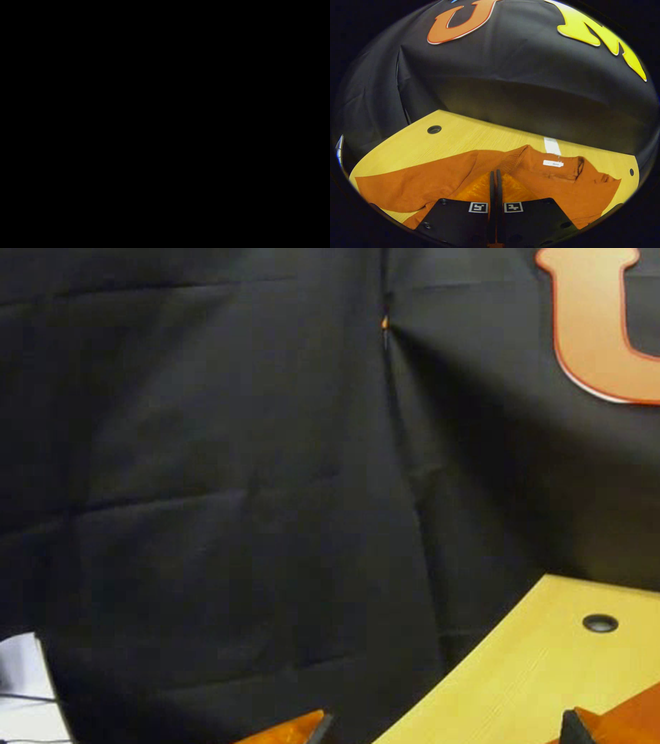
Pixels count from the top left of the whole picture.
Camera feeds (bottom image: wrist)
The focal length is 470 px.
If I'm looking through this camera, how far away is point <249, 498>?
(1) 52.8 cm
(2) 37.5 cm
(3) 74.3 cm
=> 3
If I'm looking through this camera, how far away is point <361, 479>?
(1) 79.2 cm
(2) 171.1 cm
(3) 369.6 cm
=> 1
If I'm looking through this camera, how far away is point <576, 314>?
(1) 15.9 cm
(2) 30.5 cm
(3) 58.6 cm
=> 3
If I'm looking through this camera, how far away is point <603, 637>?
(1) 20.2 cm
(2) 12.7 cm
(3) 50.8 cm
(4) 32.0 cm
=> 3
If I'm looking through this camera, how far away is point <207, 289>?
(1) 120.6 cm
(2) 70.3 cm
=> 2
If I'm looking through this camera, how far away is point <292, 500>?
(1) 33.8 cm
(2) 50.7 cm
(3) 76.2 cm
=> 3
